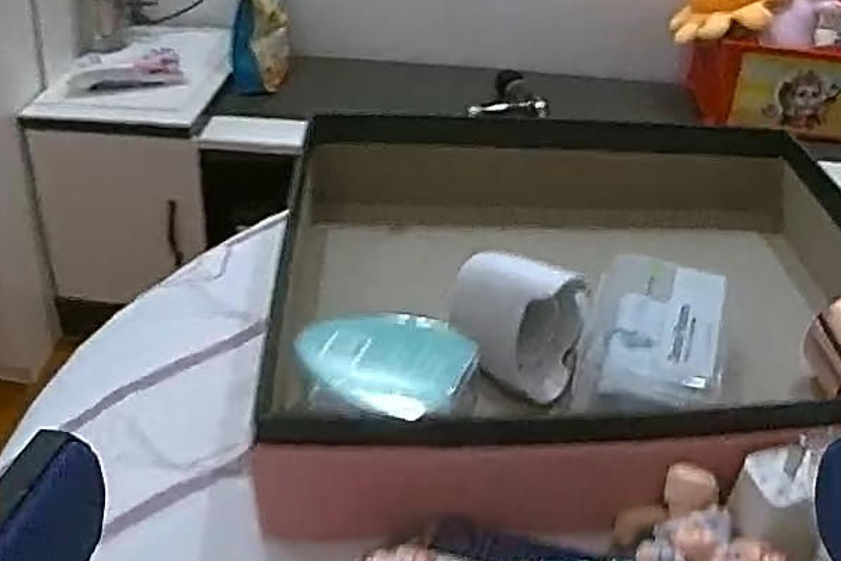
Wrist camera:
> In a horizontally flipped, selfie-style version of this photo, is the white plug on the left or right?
left
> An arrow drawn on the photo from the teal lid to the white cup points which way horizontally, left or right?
right
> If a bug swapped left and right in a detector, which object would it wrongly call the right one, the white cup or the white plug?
the white cup
